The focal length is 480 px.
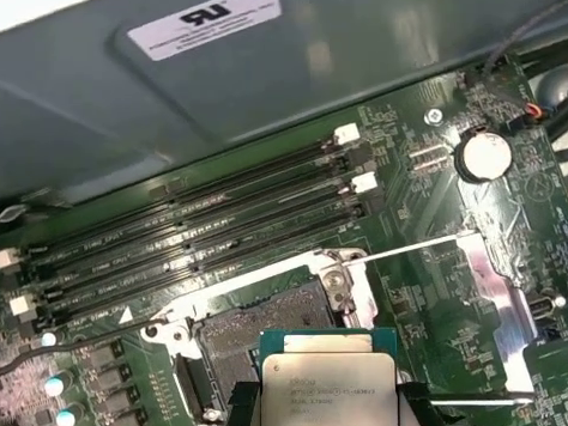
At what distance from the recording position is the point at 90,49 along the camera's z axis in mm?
92

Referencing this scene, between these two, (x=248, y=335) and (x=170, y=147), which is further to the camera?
(x=248, y=335)

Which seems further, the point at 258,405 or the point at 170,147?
the point at 170,147

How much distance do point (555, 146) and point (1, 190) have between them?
9.05 inches

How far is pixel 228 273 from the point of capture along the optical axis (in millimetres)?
205

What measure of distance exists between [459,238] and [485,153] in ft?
0.123

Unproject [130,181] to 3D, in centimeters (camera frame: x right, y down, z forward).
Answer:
(-6.7, -1.4, 21.0)

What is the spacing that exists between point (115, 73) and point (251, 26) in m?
0.032

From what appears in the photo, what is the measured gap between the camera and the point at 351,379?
150 mm

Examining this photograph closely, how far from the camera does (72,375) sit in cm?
20.8

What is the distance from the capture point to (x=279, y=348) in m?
0.156

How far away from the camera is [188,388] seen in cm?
20.1

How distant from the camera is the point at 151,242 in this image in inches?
8.14

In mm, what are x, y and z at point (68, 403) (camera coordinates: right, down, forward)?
(-94, 83, 207)

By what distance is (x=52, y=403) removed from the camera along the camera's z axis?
0.683 feet

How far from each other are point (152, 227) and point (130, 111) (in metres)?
0.084

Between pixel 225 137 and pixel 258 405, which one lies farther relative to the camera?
pixel 225 137

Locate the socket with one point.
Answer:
[253, 346]
